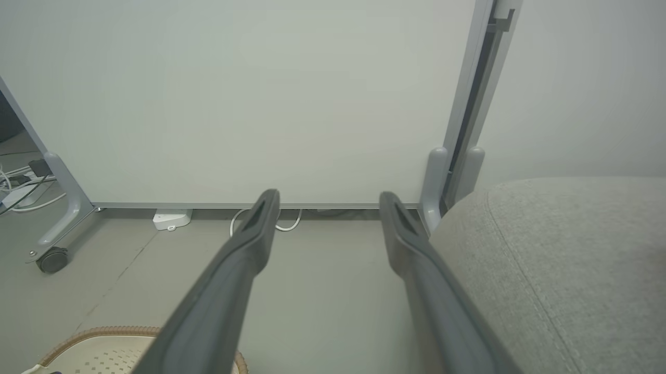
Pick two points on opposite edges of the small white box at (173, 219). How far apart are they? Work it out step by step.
Physical size ≈ 10.0 cm
Edges: (153, 219), (190, 219)
Size in the image = 190 - 153 = 37 px
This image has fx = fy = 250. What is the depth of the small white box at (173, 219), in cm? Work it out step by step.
Depth = focal length × physical size / size in the image = 250 × 10.0 / 37 = 67.6 cm
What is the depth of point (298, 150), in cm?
57.7
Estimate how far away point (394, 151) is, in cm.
57.0
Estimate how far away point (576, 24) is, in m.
0.402
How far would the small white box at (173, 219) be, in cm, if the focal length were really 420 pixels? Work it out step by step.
Depth = focal length × physical size / size in the image = 420 × 10.0 / 37 = 113.5 cm
